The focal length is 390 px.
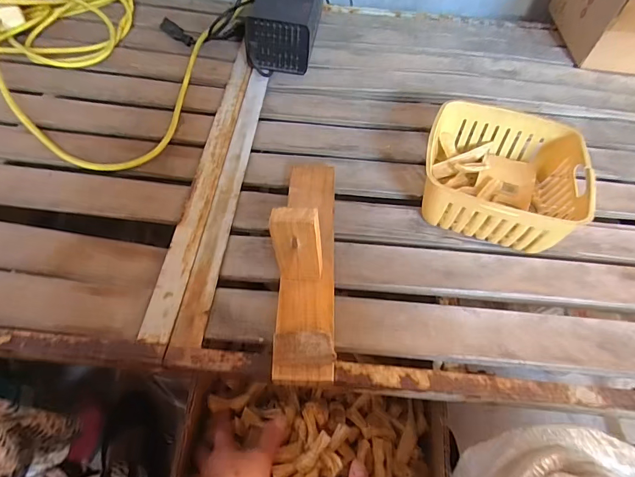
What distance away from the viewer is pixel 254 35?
0.625 meters

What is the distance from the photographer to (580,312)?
1.810ft

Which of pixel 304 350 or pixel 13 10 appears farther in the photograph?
pixel 13 10

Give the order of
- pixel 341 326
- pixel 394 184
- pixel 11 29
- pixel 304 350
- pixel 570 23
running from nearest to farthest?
pixel 304 350, pixel 341 326, pixel 394 184, pixel 11 29, pixel 570 23

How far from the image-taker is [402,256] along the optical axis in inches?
18.18

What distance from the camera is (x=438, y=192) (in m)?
0.440

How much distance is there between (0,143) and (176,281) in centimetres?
34.0

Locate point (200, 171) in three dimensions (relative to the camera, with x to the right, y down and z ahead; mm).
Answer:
(-163, -93, 539)

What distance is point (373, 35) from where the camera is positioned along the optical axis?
75.3cm

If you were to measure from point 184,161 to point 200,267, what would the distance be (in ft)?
0.593

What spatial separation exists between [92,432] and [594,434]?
69.4 centimetres

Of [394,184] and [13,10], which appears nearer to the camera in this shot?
[394,184]

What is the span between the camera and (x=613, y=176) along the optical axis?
0.568 meters

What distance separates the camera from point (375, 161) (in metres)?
0.565

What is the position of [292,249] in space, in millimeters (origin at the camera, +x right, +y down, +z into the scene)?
(-24, 10, 373)

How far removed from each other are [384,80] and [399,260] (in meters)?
0.355

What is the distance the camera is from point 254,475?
0.387m

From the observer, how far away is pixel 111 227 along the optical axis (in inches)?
34.56

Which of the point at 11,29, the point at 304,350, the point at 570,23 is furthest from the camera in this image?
the point at 570,23

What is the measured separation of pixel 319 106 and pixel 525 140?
31.2 centimetres

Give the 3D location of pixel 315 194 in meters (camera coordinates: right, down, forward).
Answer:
(-0.003, -0.055, 0.491)

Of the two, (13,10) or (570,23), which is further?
(570,23)

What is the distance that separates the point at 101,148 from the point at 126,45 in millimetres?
257
